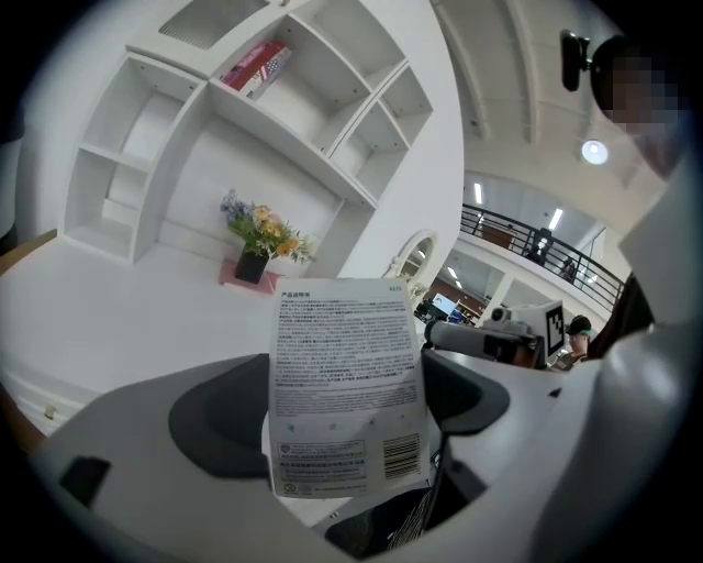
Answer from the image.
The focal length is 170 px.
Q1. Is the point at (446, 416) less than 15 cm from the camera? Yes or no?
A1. Yes

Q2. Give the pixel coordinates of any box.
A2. (346, 385)

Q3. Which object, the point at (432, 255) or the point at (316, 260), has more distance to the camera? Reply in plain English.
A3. It would be the point at (432, 255).

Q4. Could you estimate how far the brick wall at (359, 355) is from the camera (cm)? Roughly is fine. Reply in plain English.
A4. I don't see any brick wall in this image.

